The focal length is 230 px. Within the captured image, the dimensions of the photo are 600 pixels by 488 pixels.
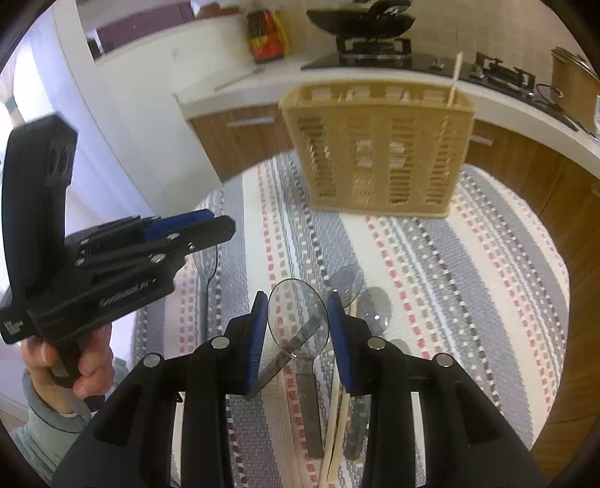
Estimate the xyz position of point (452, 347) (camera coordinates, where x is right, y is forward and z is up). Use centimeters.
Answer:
(14.0, 16.2, -9.5)

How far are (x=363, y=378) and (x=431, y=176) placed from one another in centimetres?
21.2

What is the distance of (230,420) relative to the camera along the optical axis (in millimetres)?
169

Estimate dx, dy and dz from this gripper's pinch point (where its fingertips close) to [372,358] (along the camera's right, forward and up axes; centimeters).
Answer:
(2.5, -5.8, -0.4)

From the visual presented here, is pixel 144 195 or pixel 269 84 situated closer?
pixel 269 84

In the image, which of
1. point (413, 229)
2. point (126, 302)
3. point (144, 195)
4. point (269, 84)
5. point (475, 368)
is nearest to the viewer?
point (126, 302)

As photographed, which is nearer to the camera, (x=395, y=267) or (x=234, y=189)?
(x=395, y=267)

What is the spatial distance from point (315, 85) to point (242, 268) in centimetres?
23.0

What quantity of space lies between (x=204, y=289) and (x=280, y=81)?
411 mm

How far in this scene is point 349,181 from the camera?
0.795 ft

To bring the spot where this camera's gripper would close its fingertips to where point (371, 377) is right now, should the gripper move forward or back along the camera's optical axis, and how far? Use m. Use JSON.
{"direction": "back", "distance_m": 0.064}

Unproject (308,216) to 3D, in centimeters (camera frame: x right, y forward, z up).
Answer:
(1.3, 29.2, 3.5)

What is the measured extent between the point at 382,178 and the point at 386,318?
0.140 meters

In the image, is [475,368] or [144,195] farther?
[144,195]

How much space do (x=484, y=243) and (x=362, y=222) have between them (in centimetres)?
15.8

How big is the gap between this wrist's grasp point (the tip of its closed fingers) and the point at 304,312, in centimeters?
0.4

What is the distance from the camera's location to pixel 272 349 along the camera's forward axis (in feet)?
0.676

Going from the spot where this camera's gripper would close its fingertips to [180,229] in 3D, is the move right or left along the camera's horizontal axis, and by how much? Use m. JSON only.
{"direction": "left", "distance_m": 0.073}

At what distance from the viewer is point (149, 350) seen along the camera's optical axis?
8.98 inches

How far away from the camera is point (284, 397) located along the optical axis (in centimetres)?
17.6

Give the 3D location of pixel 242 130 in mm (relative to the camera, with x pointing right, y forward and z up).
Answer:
(-148, 538, 294)

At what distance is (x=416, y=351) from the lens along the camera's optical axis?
17.2 centimetres

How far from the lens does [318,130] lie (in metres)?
0.199

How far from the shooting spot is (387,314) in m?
0.199

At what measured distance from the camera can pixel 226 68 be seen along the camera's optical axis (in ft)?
1.998

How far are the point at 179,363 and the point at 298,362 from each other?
0.482ft

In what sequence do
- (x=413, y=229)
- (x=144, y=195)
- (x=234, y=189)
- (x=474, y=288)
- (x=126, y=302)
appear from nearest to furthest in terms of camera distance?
(x=126, y=302)
(x=474, y=288)
(x=413, y=229)
(x=234, y=189)
(x=144, y=195)
